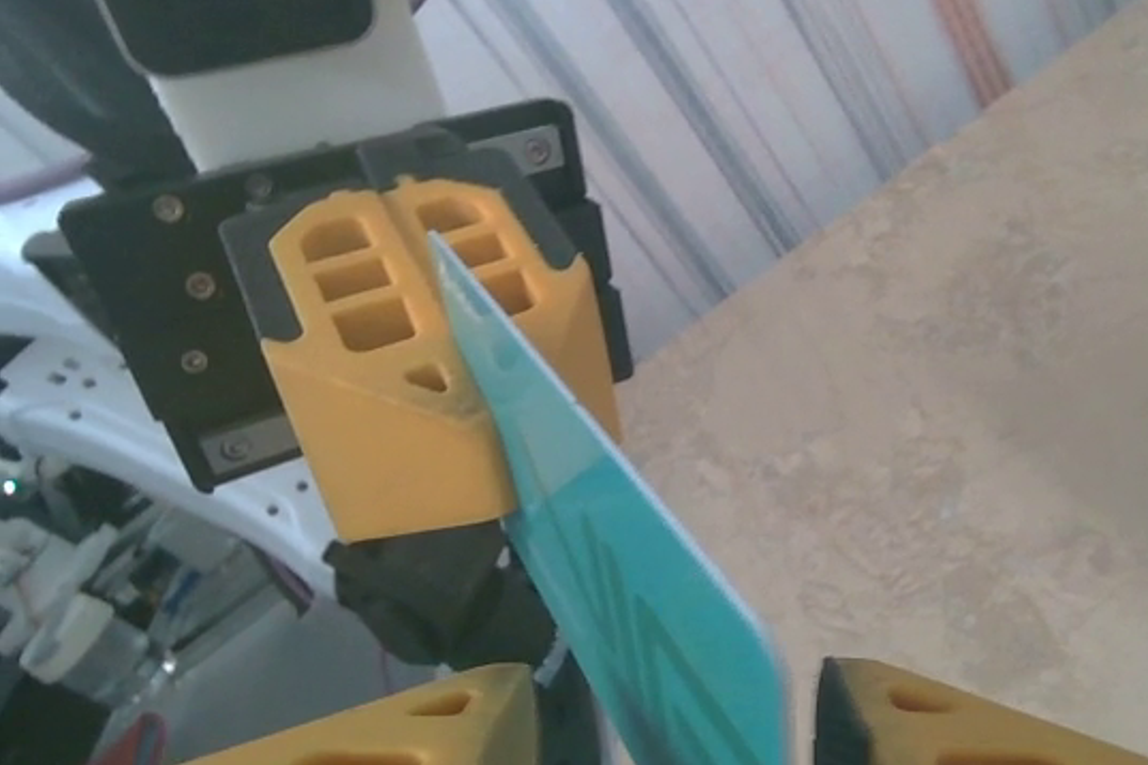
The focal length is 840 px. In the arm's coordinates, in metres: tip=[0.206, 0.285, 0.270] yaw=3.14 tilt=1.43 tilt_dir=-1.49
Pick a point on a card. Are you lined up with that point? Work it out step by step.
Card: pixel (638, 595)
Where the gripper would land if lowered straight down: (681, 700)
Gap right in the image ≈ 0.008 m, ignoring height (the point only appears left of the landing spot because of the viewpoint)
Gap up in the image ≈ -0.004 m
Image right, in the arm's axes = (cos(yaw), sin(yaw)) = (cos(3.14), sin(3.14)) = (-1.000, 0.002)
Image up, in the arm's axes = (-sin(yaw), cos(yaw)) = (-0.002, -1.000)
Move = gap right · image right + gap up · image up = 0.008 · (-1.000, 0.002) + (-0.004) · (-0.002, -1.000) = (-0.008, 0.004) m
New position = tip + move = (0.206, 0.285) + (-0.008, 0.004) = (0.198, 0.289) m
Distance to move = √((-0.008)² + 0.004²) = 0.009 m
Lined up (within 0.02 m)? 0.009 < 0.02, so yes
